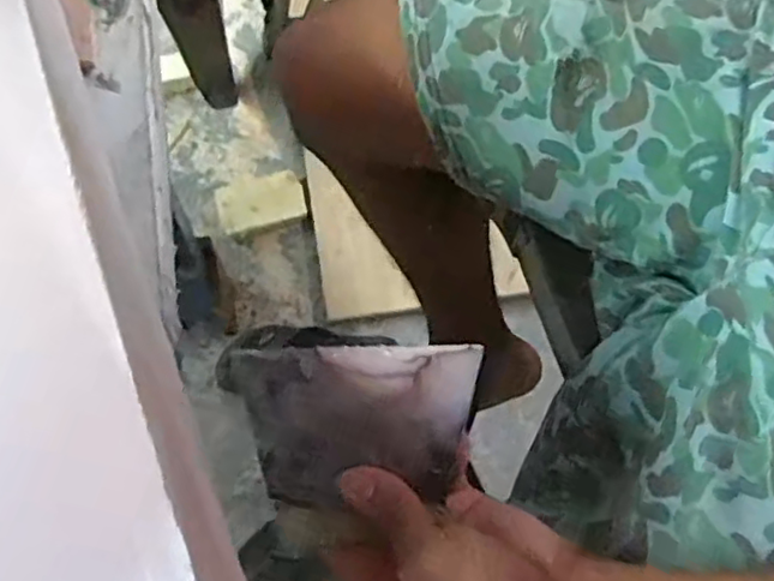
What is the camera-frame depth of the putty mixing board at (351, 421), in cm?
36.4
